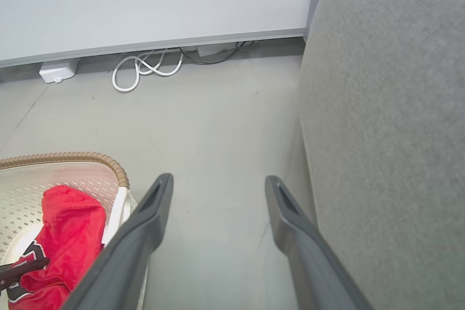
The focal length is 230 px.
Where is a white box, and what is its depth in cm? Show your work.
Pixel: (58, 70)
Edge pixels: (39, 73), (75, 69)
Size in the image = √((75 − 39)² + (73 − 69)²) = 36 px
Real size ≈ 9.7 cm
Distance from the camera = focal length × real size / size in the image = 230 × 9.7 / 36 = 62.0 cm
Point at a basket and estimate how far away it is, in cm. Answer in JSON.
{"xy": [1, 186], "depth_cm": 31.3}
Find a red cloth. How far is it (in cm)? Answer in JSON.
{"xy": [68, 238], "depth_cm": 31.0}
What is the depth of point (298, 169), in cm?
41.5
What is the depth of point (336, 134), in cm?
19.3
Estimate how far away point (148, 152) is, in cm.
47.5
